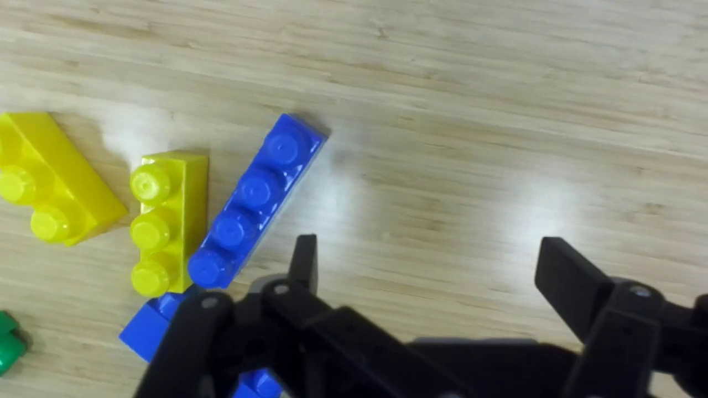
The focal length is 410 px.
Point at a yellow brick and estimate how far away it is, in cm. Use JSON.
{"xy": [168, 181], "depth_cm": 26.3}
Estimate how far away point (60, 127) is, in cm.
31.1
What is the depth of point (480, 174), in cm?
29.6
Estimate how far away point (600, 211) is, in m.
0.296
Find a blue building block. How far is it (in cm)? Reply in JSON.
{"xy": [293, 141], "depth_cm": 24.6}
